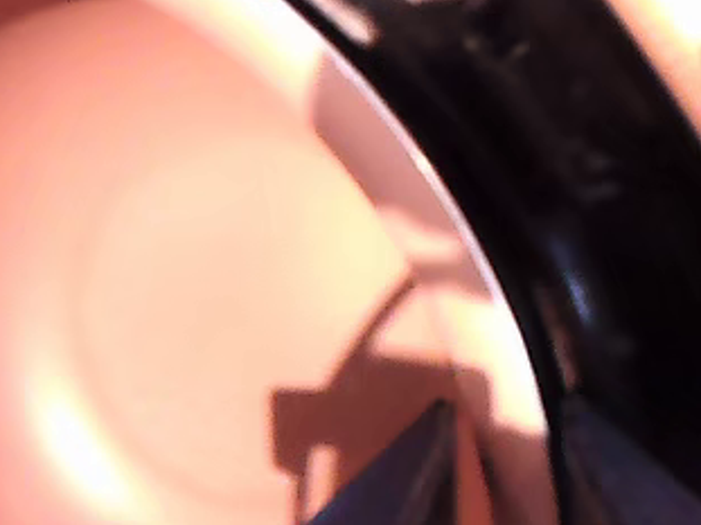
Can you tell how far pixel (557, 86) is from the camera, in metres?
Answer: 0.125 metres
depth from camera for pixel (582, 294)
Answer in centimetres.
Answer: 13.1 centimetres
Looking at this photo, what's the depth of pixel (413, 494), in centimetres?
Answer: 10.5 centimetres
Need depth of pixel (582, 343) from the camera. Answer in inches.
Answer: 5.2 inches
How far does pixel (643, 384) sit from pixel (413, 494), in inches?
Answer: 1.7 inches
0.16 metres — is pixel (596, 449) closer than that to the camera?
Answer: Yes
